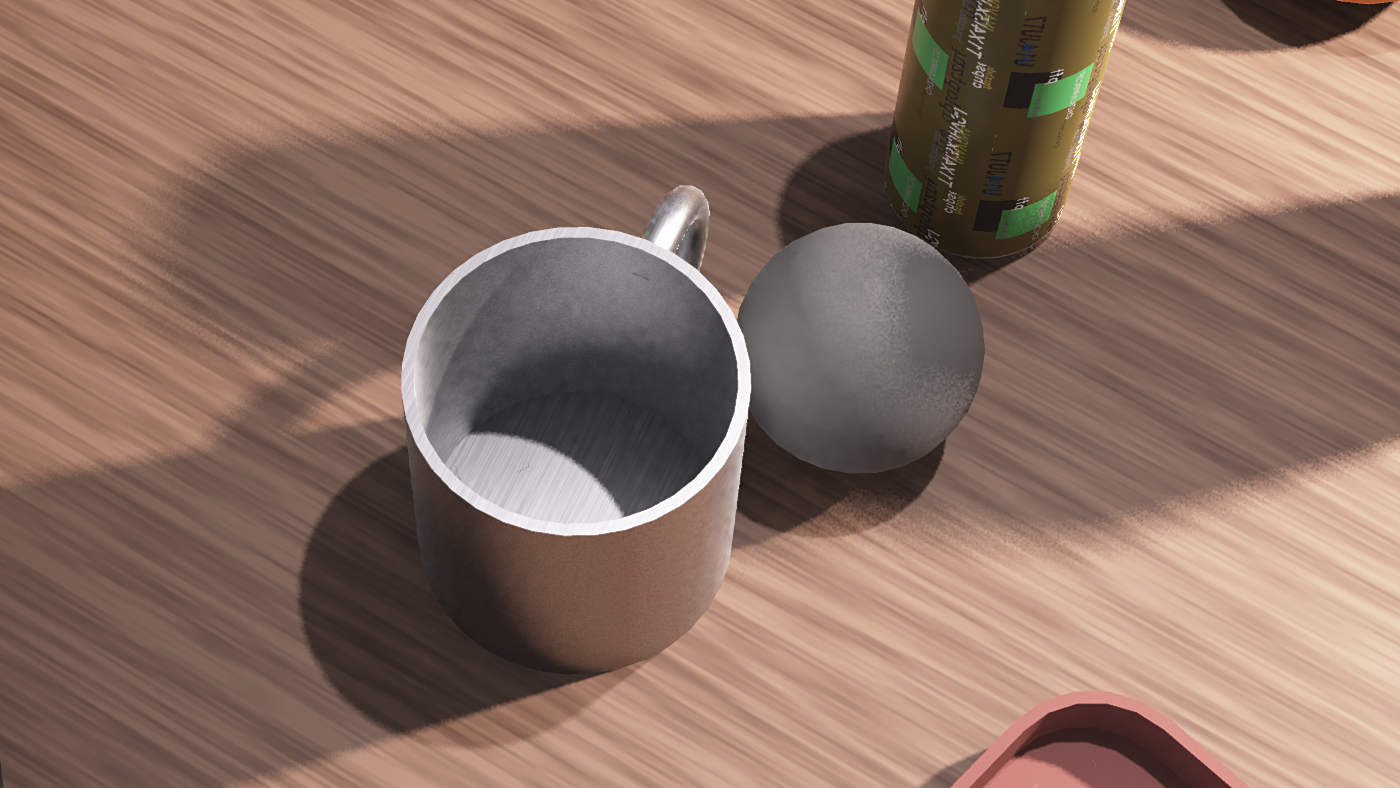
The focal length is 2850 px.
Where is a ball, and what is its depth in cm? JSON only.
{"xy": [861, 348], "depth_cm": 72.5}
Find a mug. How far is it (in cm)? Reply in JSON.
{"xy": [578, 434], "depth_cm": 77.6}
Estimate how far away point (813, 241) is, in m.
0.744
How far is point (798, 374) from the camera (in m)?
0.730
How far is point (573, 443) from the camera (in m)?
0.774
